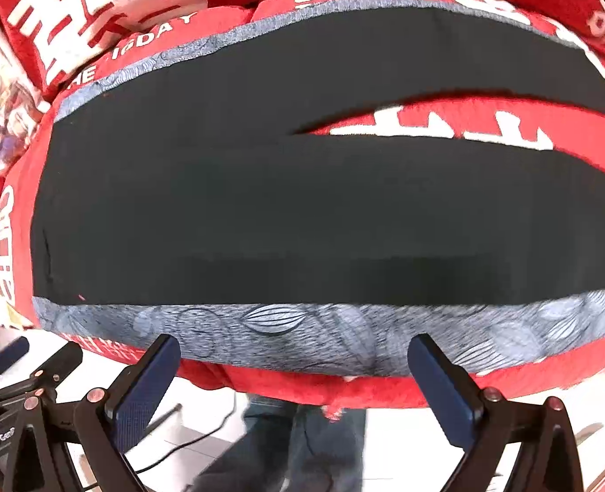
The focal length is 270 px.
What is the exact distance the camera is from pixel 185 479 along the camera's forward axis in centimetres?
67.7

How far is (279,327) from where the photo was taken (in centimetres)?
16.3

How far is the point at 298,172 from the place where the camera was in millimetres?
159

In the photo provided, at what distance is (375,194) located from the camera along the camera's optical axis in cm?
15.1

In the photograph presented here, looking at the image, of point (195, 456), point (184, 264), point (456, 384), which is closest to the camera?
point (456, 384)

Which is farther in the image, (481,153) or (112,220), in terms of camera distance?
(112,220)

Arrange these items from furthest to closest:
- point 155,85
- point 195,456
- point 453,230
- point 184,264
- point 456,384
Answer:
point 195,456
point 155,85
point 184,264
point 453,230
point 456,384

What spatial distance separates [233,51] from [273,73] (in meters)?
0.069

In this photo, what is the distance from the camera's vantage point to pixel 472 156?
0.145 m

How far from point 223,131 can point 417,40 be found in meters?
0.192

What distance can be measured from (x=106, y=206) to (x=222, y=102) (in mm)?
129

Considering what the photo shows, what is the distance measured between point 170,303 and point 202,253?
0.150ft

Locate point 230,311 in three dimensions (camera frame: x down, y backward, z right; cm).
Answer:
(4.2, -16.7, -4.6)

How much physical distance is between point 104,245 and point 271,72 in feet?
0.649

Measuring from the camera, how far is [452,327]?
14.2 centimetres

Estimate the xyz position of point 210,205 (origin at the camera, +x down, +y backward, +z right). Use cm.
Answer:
(-2.6, -16.8, -5.9)

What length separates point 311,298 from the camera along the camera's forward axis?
0.516ft

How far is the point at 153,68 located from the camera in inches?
8.72

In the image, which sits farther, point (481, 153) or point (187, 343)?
point (187, 343)

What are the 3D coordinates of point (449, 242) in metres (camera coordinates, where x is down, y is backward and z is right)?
(-0.003, -0.143, 0.085)

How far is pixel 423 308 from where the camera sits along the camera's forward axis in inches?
5.72

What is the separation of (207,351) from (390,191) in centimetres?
16.1
